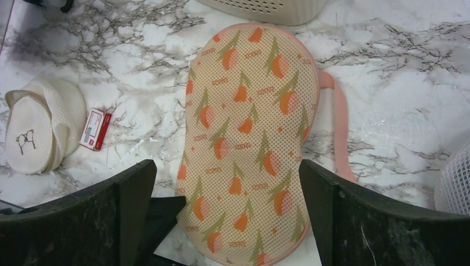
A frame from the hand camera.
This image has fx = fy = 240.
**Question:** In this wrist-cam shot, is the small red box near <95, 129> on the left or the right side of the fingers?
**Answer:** left

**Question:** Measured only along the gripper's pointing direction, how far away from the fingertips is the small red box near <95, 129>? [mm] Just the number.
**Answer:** 198

